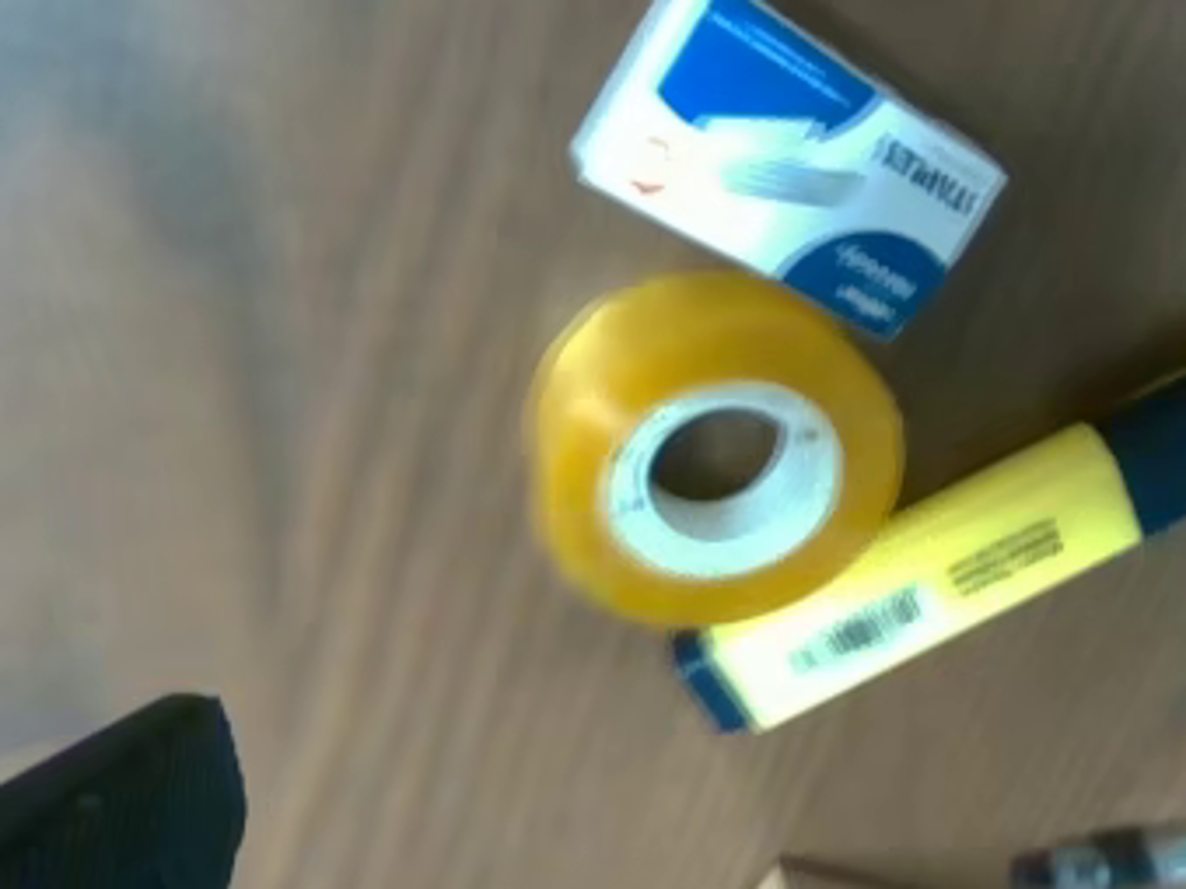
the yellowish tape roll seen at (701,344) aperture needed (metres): 0.055
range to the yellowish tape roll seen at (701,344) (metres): 0.161
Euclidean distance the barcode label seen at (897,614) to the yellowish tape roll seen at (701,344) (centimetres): 6.5
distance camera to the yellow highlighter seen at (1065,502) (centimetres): 18.9
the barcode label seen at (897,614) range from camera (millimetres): 193
